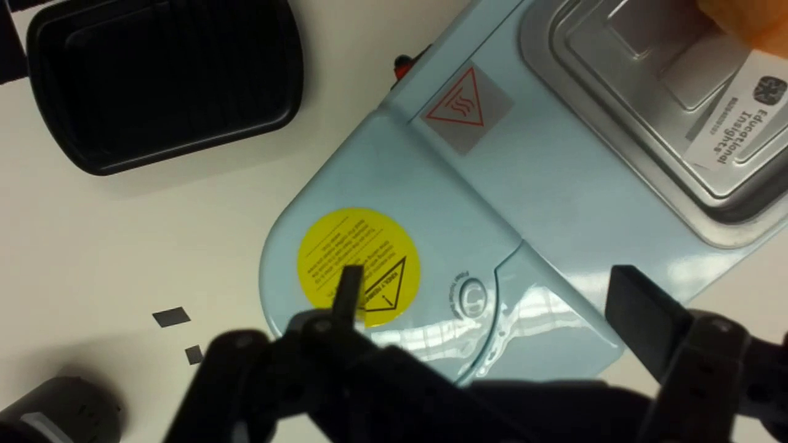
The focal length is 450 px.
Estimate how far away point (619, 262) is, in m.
0.221
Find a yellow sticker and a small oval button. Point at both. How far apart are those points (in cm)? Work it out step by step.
Yellow sticker: at (345, 252), depth ≈ 23.1 cm
Small oval button: at (473, 298), depth ≈ 22.7 cm
Difference in the image plane ≈ 6.9 cm
Depth difference = 23.1 − 22.7 = 0.4 cm
Total distance = √(difference in the image plane² + depth difference²) = √(6.9² + 0.4²) = 6.9 cm
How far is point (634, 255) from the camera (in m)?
0.219
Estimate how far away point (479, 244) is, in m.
0.222
